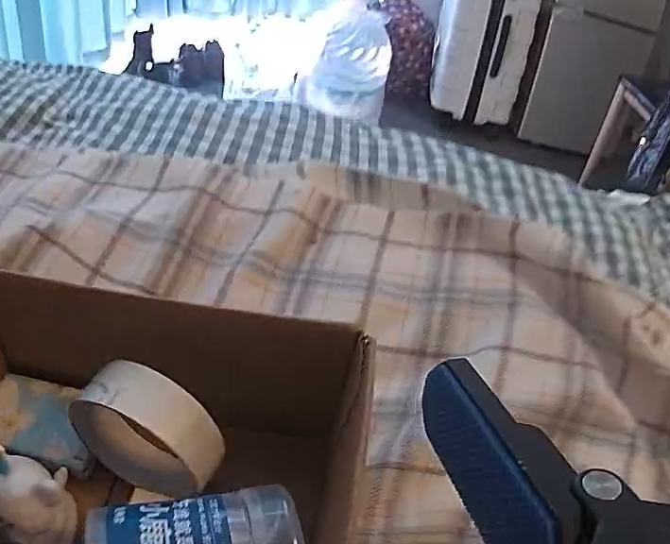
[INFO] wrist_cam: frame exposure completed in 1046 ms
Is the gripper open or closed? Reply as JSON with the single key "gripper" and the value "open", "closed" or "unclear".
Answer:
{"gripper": "unclear"}
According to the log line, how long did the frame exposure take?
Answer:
1046 ms
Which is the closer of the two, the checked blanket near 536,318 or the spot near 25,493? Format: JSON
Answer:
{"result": "spot near 25,493"}
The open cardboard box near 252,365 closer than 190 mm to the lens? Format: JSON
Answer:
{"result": false}
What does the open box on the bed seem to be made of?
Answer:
It seems to be made of brown cardboard.
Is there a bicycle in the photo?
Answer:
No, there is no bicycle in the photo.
